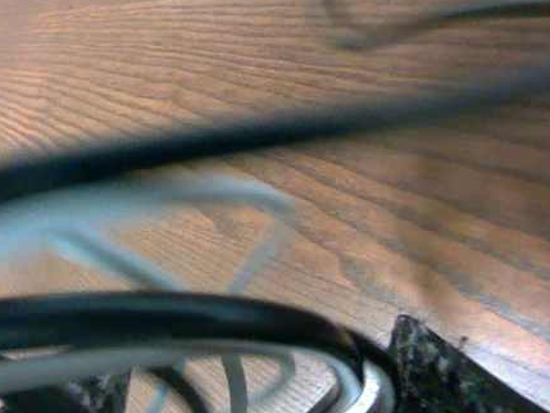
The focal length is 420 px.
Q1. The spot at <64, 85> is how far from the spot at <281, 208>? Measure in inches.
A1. 10.9 in.

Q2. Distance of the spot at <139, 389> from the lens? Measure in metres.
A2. 0.256 m.

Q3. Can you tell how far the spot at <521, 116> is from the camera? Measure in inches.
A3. 6.1 in.

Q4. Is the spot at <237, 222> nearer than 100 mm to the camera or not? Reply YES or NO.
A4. NO.

